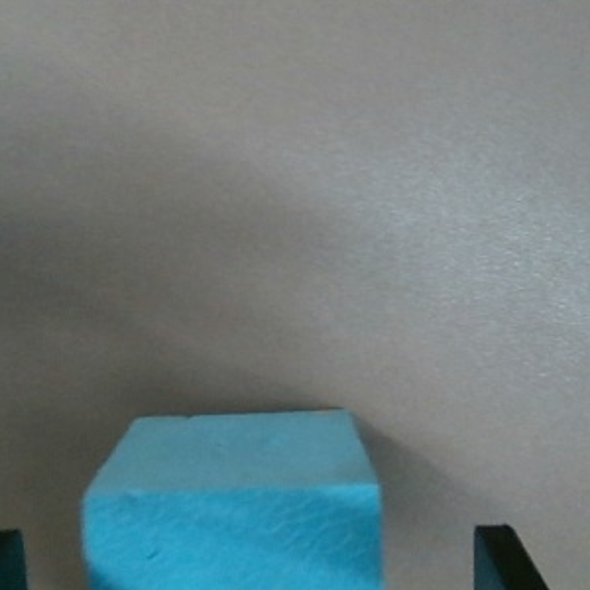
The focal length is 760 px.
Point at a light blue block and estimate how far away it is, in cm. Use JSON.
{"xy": [233, 524], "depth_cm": 14.5}
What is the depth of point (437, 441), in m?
0.206
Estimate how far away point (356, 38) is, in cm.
20.0
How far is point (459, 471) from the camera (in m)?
0.206
